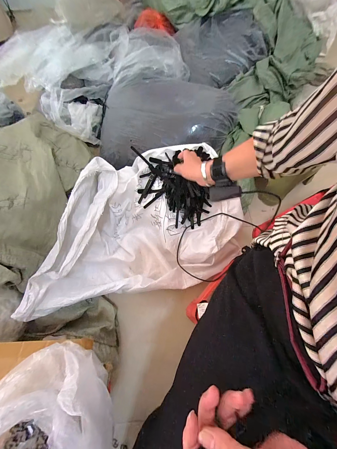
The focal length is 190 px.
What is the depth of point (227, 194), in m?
0.426
